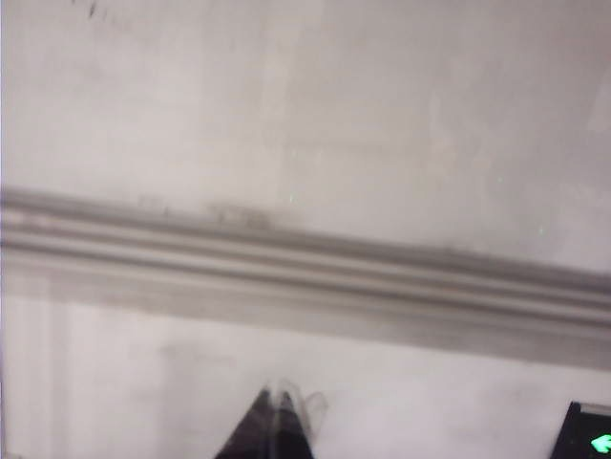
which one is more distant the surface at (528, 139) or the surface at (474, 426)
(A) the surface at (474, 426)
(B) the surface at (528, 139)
A
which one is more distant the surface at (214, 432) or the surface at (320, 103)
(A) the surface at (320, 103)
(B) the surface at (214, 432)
B
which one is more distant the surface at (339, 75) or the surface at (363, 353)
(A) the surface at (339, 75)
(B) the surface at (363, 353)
B
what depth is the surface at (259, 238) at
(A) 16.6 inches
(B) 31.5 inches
A
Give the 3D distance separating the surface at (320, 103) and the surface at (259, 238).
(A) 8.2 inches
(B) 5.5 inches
B
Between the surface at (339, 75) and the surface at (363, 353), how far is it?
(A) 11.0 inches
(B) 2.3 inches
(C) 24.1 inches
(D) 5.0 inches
A
